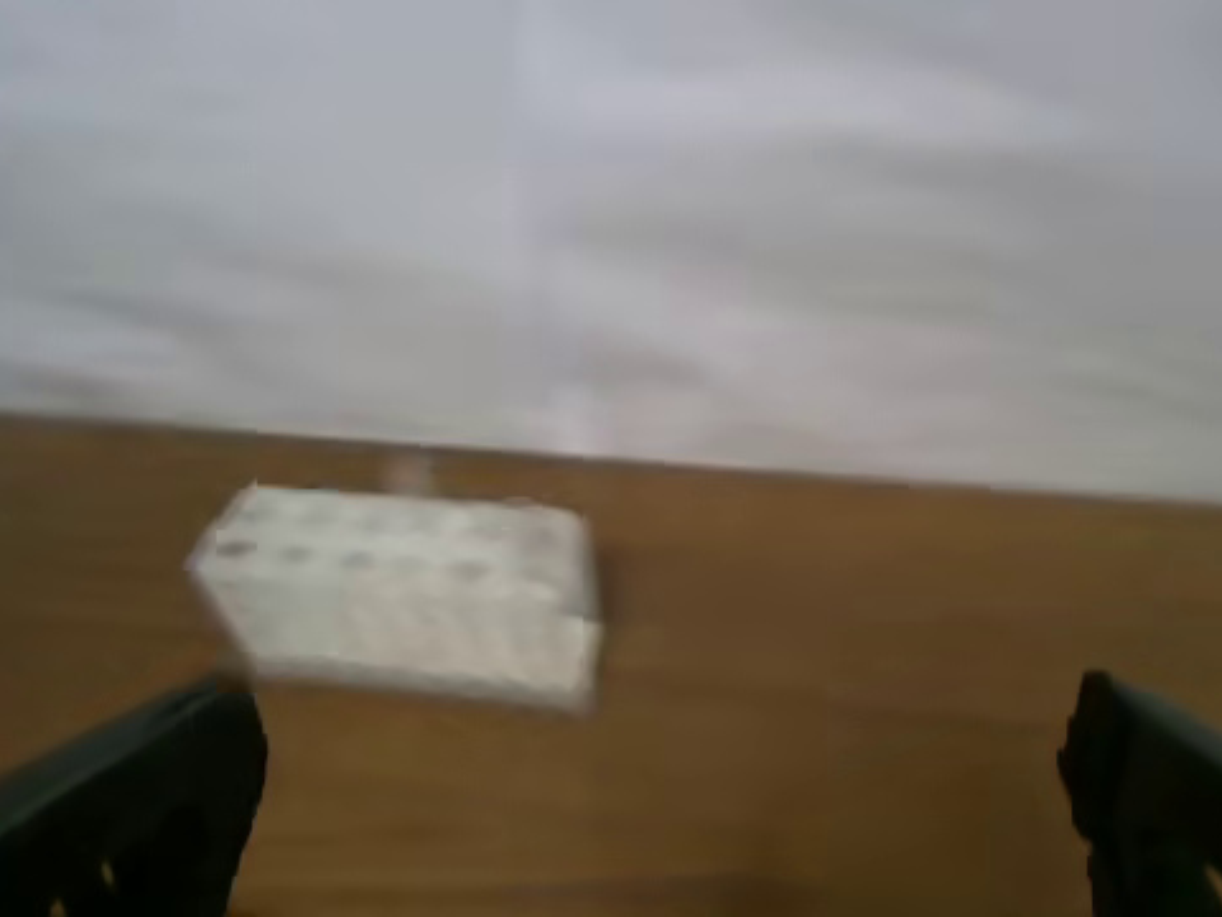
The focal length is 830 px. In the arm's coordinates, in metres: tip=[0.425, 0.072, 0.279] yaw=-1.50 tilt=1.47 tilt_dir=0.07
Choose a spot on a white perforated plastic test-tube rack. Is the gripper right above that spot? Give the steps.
White perforated plastic test-tube rack: pixel (418, 594)
Spot straight below the gripper: below the image
Error right in the image ≈ -0.135 m
Error up in the image ≈ 0.192 m
Image right, in the arm's axes = (cos(yaw), sin(yaw)) = (cos(-1.50), sin(-1.50)) = (0.071, -0.997)
Image up, in the arm's axes = (-sin(yaw), cos(yaw)) = (0.997, 0.071)
Move = error right · image right + error up · image up = -0.135 · (0.071, -0.997) + 0.192 · (0.997, 0.071) = (0.182, 0.148) m
Goal = tip + move = (0.425, 0.072) + (0.182, 0.148) = (0.607, 0.220) m
Length of the move = √(0.182² + 0.148²) = 0.235 m
Lined up (within 0.02 m)? 0.235 ≥ 0.02, so no
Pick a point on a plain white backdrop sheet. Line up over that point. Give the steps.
Plain white backdrop sheet: pixel (1034, 243)
Spot straight below the gripper: below the image
Error right in the image ≈ 0.165 m
Error up in the image ≈ 0.357 m
Image right, in the arm's axes = (cos(yaw), sin(yaw)) = (cos(-1.50), sin(-1.50)) = (0.071, -0.997)
Image up, in the arm's axes = (-sin(yaw), cos(yaw)) = (0.997, 0.071)
Move = error right · image right + error up · image up = 0.165 · (0.071, -0.997) + 0.357 · (0.997, 0.071) = (0.368, -0.139) m
Goal = tip + move = (0.425, 0.072) + (0.368, -0.139) = (0.793, -0.067) m
Length of the move = √(0.368² + (-0.139)²) = 0.393 m
Already lined up (within 0.02 m)? 0.393 ≥ 0.02, so no
